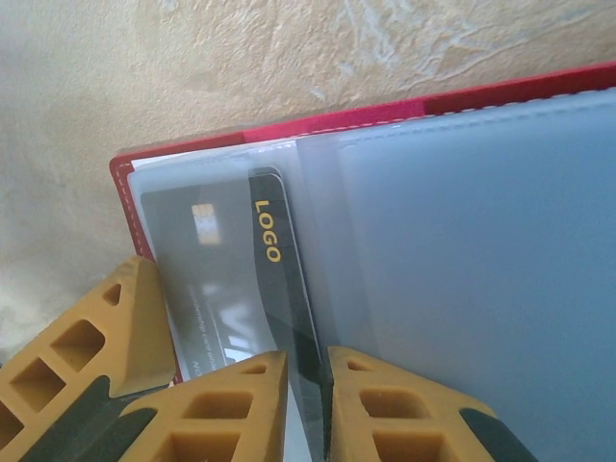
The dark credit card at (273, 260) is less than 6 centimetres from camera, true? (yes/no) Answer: no
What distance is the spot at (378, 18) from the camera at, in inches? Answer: 2.6 inches
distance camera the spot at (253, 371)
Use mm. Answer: 81 millimetres
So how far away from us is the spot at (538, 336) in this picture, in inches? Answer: 2.5 inches
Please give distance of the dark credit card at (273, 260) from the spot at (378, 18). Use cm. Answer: 5.5 centimetres
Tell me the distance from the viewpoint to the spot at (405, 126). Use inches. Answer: 2.5 inches
